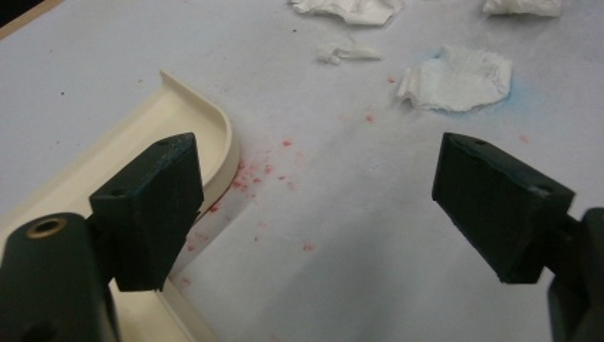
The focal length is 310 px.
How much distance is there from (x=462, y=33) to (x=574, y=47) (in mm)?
55

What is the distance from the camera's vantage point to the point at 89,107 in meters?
0.22

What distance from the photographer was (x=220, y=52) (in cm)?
22.2

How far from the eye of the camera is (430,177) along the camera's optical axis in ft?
0.46

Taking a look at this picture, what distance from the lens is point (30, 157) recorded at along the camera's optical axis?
8.09 inches

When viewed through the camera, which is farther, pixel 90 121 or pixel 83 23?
pixel 83 23

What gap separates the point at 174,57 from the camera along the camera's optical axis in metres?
0.23

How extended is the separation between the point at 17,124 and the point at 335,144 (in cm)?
23.9

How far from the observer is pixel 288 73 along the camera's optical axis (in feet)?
0.64

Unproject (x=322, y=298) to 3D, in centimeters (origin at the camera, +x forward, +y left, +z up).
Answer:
(12.4, -0.8, -5.1)

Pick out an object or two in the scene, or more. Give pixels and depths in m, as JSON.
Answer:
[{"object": "white table sheet", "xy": [107, 64], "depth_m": 0.246}]

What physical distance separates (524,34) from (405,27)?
0.214ft

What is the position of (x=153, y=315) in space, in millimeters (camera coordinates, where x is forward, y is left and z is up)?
(134, 65, -63)

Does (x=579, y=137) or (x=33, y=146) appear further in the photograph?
(x=33, y=146)

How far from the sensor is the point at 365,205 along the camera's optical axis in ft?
0.46

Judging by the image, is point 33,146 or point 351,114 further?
point 33,146

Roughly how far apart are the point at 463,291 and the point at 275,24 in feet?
0.67

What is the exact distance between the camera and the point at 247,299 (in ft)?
0.43
